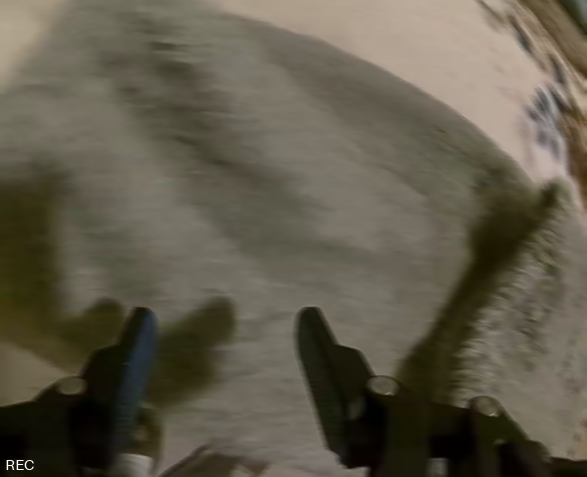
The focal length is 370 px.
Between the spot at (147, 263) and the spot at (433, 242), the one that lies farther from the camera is the spot at (433, 242).
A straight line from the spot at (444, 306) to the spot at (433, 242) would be 43 millimetres long.
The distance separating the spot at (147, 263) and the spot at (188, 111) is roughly 80 millimetres.
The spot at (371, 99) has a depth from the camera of 207 millimetres.
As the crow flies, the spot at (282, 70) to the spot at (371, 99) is 58 millimetres.
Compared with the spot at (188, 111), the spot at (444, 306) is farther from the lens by 55 millimetres.
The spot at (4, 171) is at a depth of 138 millimetres.
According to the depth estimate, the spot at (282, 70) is 186 millimetres from the camera.
